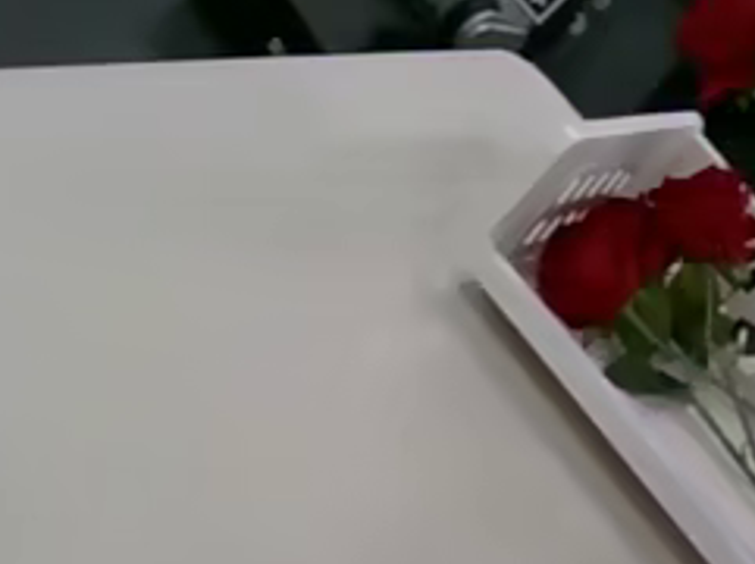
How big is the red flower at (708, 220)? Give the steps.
Real size ≈ 6.7 cm
Edge pixels: (660, 233), (754, 208)
Apparent size = √((754 − 660)² + (233 − 208)²) = 97 px
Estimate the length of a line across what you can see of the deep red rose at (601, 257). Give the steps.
Real size ≈ 6.9 cm
Edge pixels: (567, 222), (635, 291)
Apparent size = √((635 − 567)² + (291 − 222)²) = 97 px
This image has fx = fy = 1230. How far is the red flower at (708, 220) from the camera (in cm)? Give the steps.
Distance = focal length × real size ÷ apparent size = 1230 × 6.7 ÷ 97 = 85.0 cm
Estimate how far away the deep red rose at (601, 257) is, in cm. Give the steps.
Distance = focal length × real size ÷ apparent size = 1230 × 6.9 ÷ 97 = 87.5 cm
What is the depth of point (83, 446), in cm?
52.0
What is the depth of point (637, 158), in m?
0.888
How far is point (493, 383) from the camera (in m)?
0.762
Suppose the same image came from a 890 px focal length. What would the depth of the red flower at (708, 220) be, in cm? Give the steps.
Distance = focal length × real size ÷ apparent size = 890 × 6.7 ÷ 97 = 61.5 cm
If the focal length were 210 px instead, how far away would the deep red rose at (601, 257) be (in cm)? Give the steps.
Distance = focal length × real size ÷ apparent size = 210 × 6.9 ÷ 97 = 14.9 cm
